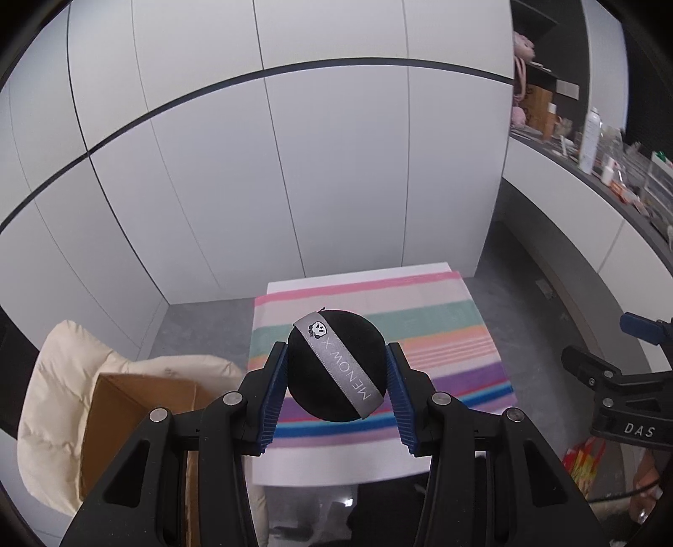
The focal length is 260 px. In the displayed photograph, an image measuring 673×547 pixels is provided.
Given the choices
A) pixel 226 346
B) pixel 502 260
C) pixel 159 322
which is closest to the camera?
pixel 226 346

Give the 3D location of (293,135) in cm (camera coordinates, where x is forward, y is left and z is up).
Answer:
(77.1, 14.1, 51.2)

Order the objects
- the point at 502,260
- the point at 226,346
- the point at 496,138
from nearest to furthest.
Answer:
the point at 496,138
the point at 226,346
the point at 502,260

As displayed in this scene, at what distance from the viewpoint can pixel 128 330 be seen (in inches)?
38.26

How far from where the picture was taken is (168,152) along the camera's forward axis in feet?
2.452

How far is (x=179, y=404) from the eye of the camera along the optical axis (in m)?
0.449

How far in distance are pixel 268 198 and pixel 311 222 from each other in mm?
205

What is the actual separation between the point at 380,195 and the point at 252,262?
2.123 ft

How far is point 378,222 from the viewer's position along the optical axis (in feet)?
3.416

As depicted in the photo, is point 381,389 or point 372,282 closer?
point 381,389

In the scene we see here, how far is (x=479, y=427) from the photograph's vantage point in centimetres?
6.4

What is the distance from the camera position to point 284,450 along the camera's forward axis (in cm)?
41.5

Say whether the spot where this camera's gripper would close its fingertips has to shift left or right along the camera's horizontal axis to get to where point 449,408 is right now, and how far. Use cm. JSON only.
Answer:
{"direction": "right", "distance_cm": 3.7}

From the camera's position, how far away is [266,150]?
0.803 m

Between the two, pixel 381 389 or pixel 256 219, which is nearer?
pixel 381 389

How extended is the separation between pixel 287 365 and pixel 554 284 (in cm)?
171.5

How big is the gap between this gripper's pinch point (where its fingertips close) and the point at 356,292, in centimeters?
55.6

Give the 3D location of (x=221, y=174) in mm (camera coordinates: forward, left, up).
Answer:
(849, 431, 419)

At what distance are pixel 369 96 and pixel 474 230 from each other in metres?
0.763

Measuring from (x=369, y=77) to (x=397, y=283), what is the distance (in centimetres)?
66.9

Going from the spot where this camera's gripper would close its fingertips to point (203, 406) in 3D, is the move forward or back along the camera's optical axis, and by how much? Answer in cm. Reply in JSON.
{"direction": "forward", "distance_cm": 21.3}

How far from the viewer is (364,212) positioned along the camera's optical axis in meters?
1.007

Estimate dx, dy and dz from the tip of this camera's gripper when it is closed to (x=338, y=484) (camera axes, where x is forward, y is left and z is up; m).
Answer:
(0.232, -0.007, -0.322)

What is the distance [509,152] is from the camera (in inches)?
30.08

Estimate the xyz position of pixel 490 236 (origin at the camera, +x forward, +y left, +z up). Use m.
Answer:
(1.530, -1.074, 0.336)

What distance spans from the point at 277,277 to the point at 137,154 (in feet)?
2.916
